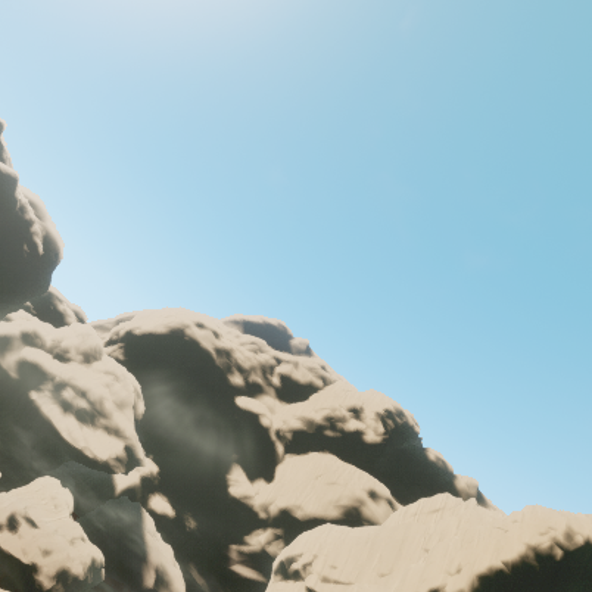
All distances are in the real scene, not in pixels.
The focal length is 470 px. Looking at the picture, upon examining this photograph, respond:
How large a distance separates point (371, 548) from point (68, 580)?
1405 inches

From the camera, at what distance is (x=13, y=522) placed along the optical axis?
2116 inches

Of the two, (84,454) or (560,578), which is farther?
(84,454)

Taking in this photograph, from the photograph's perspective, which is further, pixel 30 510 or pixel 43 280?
pixel 43 280

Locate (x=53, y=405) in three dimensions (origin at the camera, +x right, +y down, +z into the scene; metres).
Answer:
(-40.77, 17.90, 78.37)

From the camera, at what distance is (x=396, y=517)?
71.8 meters

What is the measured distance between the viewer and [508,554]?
44469mm

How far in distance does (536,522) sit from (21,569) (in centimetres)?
5198

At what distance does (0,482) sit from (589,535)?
75.5 m

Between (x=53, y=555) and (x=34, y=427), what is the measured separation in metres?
30.0

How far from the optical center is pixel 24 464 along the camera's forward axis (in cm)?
7658

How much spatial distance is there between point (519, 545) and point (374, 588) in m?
16.8

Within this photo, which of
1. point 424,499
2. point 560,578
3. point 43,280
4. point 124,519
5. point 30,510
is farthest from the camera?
point 124,519

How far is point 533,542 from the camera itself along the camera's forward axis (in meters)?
45.3

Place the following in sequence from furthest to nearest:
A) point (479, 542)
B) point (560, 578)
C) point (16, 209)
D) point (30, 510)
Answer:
point (16, 209)
point (30, 510)
point (479, 542)
point (560, 578)

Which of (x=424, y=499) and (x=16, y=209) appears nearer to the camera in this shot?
(x=16, y=209)

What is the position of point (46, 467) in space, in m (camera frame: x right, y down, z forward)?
(-41.55, 27.90, 78.26)

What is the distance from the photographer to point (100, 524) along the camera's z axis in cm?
7740

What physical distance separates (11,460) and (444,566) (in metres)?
64.4

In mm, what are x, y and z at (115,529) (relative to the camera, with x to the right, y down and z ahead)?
(-29328, 37021, 77519)

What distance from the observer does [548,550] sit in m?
44.7

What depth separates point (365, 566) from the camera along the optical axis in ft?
195

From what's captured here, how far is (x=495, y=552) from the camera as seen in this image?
147ft
